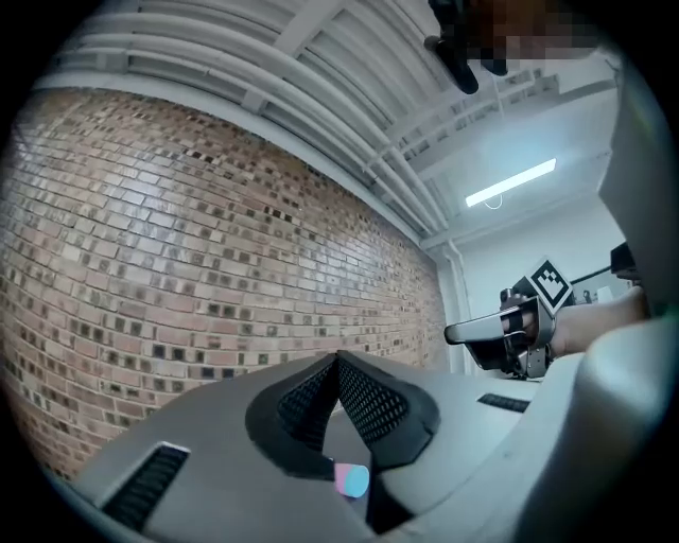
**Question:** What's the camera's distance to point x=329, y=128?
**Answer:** Roughly 1.17 meters.

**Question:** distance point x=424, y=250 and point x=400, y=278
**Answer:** Best guess: 1.29 meters.

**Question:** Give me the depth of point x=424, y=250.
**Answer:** That's 2.55 meters.

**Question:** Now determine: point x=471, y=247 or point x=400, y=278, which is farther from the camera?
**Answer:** It's point x=471, y=247.

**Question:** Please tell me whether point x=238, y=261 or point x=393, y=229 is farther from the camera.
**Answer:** Point x=393, y=229 is more distant.

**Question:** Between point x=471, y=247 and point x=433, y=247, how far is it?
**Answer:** They're about 0.78 meters apart.

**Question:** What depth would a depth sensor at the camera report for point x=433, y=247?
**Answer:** Approximately 2.48 meters.

